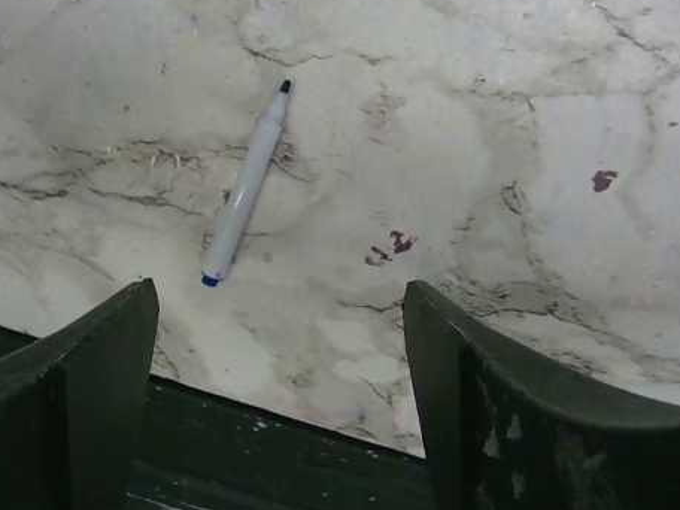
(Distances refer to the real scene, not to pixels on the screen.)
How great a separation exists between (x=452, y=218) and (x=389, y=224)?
0.024 m

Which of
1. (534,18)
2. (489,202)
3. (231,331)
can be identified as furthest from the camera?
(231,331)

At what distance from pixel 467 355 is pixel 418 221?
0.460 feet

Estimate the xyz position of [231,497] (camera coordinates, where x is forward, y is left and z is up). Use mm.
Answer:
(281, 52, -115)

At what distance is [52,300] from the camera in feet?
0.823

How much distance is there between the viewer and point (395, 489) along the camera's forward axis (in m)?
0.276

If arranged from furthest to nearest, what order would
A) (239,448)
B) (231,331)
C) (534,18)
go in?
(239,448) > (231,331) > (534,18)

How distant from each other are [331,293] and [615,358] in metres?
0.119

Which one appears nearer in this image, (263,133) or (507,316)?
(263,133)

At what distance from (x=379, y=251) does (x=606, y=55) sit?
109mm

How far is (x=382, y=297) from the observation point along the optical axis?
24.4 centimetres

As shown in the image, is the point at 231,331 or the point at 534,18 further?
the point at 231,331

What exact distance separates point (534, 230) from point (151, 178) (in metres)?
0.153

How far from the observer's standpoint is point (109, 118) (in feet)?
0.732

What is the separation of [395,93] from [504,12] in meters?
0.047

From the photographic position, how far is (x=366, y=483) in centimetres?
27.5

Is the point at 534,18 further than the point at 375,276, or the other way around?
the point at 375,276

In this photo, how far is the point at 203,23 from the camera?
0.210 metres

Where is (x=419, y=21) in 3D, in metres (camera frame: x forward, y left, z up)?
(0.208, -0.029, 0.084)

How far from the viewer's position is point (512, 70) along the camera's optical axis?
0.212 meters

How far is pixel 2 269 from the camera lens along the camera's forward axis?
24.7 cm

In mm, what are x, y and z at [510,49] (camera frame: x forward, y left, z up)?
(210, -61, 74)

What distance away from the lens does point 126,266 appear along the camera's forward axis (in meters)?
0.244
